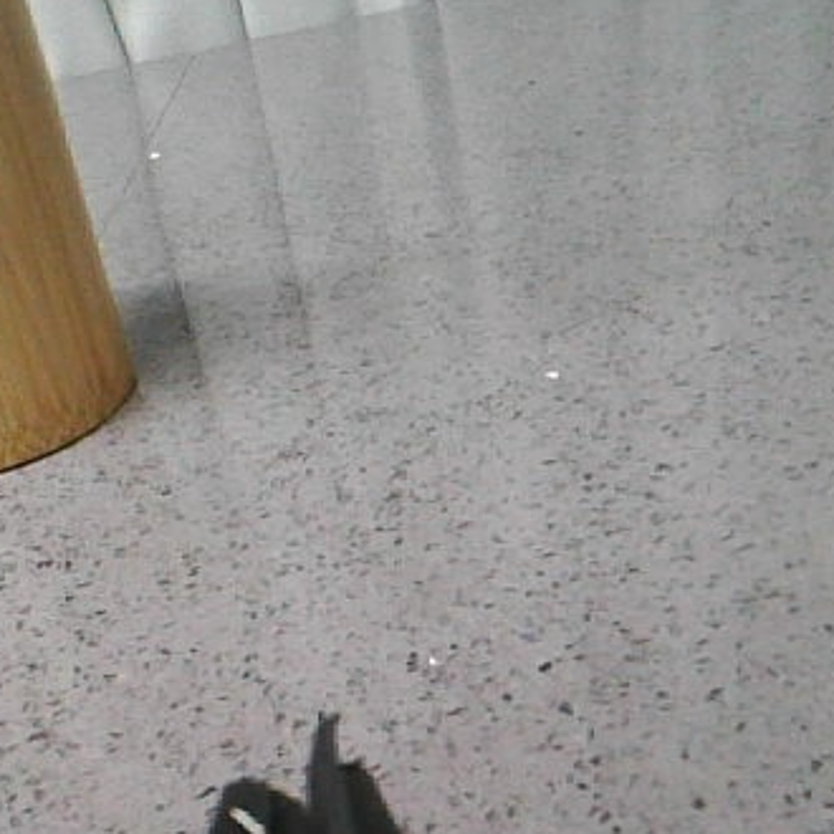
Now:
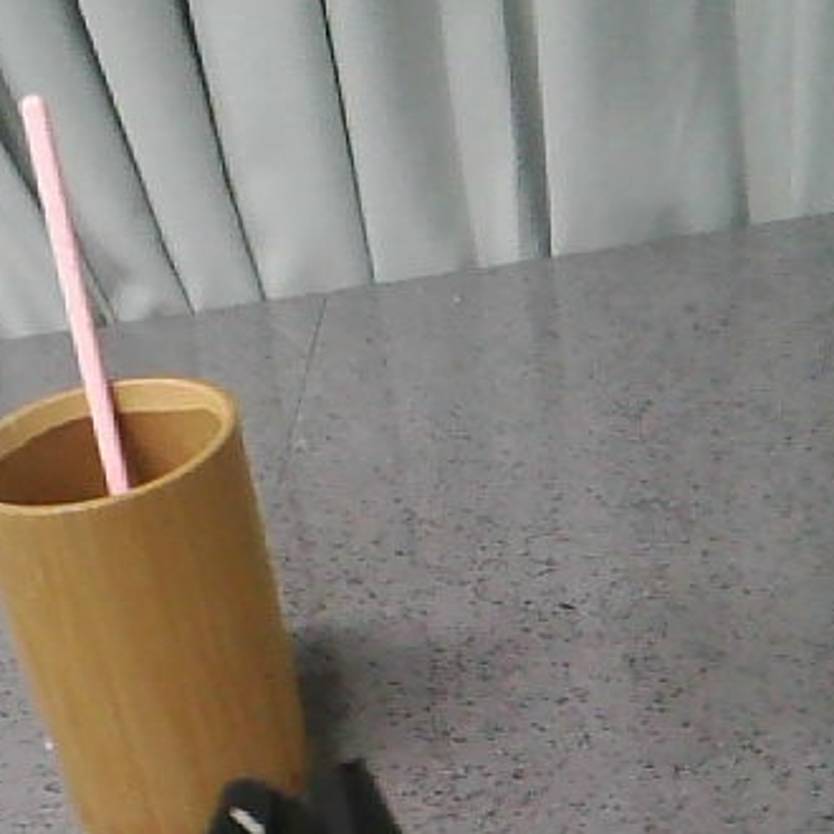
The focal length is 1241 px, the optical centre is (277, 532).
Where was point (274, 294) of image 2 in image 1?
[139, 58]
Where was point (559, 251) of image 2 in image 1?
out of view
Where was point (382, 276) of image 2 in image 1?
[256, 34]
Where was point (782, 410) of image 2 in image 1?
[673, 70]
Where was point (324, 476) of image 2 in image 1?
[177, 177]
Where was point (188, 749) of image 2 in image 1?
out of view
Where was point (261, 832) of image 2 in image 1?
on the gripper
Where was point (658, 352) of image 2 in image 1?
[544, 47]
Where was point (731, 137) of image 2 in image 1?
out of view
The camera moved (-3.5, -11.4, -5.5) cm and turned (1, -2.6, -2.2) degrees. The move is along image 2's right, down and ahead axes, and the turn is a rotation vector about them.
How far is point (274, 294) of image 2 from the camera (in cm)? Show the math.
Match in image 1: (139, 58)
Lens distortion: small
With the camera's turn undone = (139, 58) rotated by (-1, 2.6, 2.2) degrees = (214, 81)
Disparity in y = 81 - 294 = -213 px
Pixels from centre = 81 - 532 = -451 px
Depth = (focal length * move down - pixels from centre * move ahead) / disparity = (1241 * (-11.4) - (-451) * (-5.5)) / (-213) = (-14147.4 - 2480.5) / (-213) = -16627.9 / (-213) = 78.1 cm
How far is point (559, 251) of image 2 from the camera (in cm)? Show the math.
Match in image 1: out of view, so can't triangulate
Estimated depth ~ 75.6 cm
